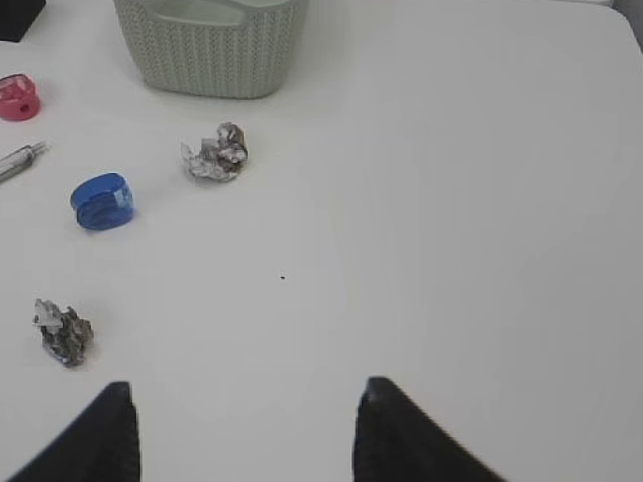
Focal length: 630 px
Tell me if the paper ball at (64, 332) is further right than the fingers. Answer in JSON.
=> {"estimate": false}
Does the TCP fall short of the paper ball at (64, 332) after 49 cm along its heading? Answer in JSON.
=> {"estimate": false}
